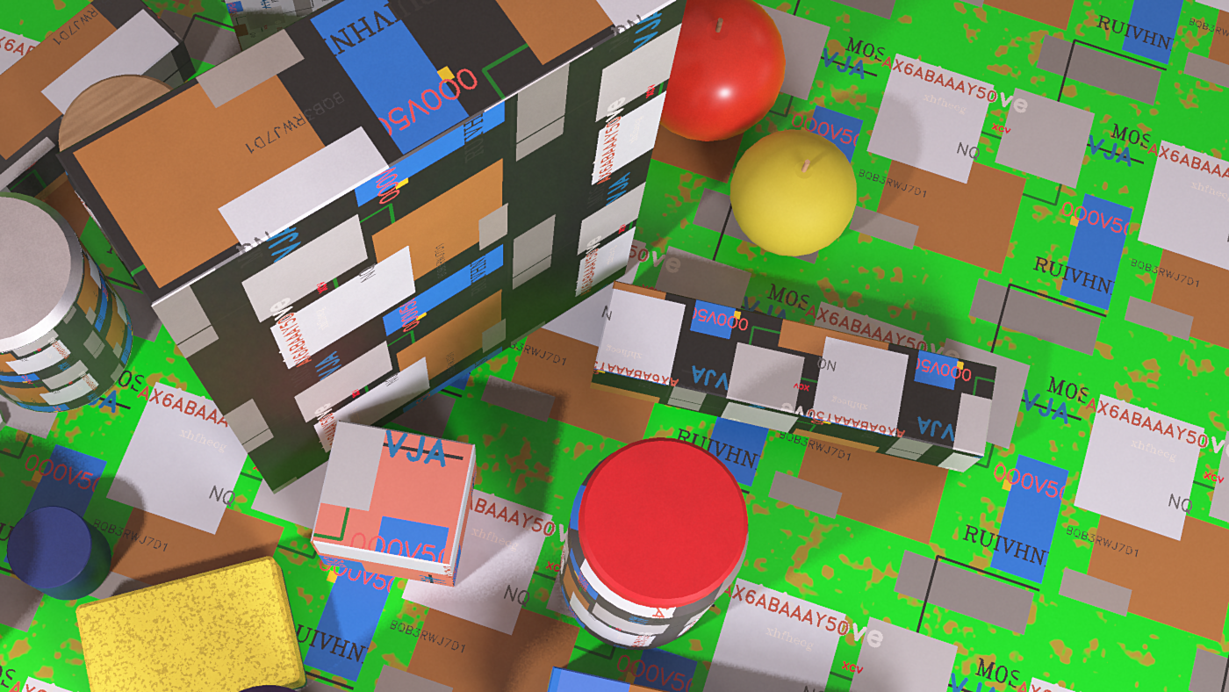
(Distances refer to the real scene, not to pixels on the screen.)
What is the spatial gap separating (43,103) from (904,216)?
44.2cm

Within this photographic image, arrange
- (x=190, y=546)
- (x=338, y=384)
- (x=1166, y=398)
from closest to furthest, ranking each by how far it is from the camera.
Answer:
(x=338, y=384) → (x=190, y=546) → (x=1166, y=398)

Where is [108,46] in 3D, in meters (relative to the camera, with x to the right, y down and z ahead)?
(-0.254, -0.150, 0.806)

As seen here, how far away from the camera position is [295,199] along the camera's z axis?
1.703ft

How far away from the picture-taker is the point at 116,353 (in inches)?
30.41

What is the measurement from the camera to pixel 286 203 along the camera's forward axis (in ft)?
1.70

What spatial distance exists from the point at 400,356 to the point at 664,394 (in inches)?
5.69

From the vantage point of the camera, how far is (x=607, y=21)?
0.55 meters

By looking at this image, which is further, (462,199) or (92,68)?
(92,68)

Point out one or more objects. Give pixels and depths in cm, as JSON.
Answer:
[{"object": "cylinder", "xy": [59, 553], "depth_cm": 72.9}]

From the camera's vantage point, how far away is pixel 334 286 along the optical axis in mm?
589

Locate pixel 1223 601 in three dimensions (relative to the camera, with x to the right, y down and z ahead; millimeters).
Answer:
(303, 127, 801)

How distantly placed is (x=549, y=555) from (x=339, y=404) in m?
0.14

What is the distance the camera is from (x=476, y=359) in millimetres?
795

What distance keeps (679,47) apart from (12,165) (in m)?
0.33

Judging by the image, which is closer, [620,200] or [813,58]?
[620,200]

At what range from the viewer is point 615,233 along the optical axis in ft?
2.47

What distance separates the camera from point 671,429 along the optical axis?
2.649 ft
